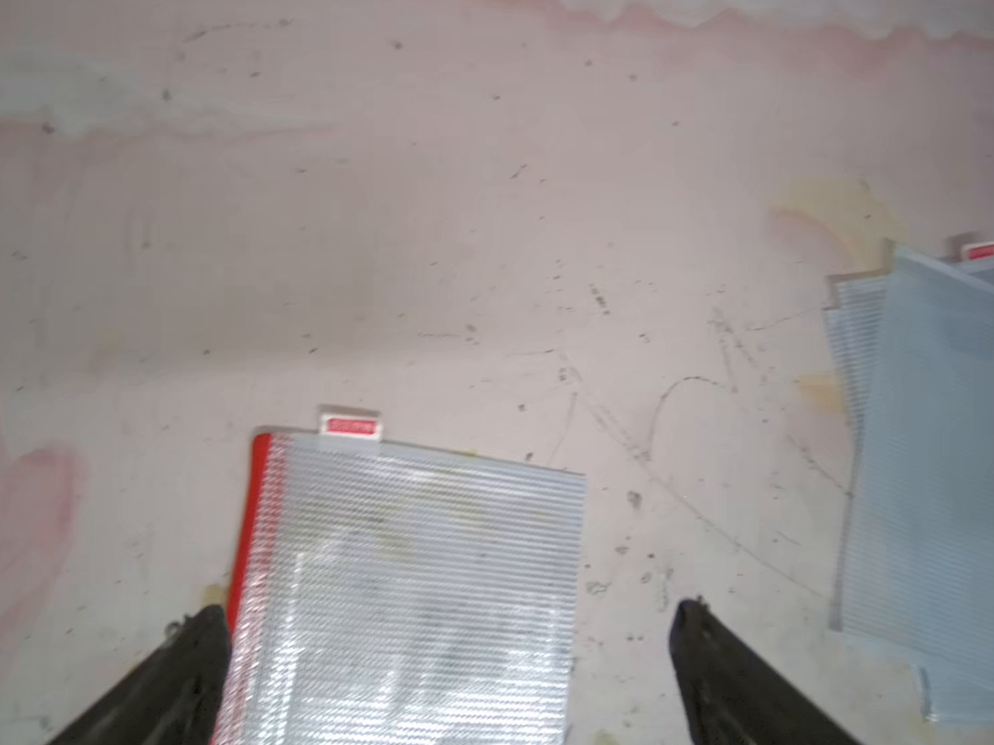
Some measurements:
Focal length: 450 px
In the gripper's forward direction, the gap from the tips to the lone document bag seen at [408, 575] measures 100 mm.
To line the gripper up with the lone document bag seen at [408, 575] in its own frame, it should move 22 mm to the left and 100 mm down.
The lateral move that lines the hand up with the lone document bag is 22 mm to the left.
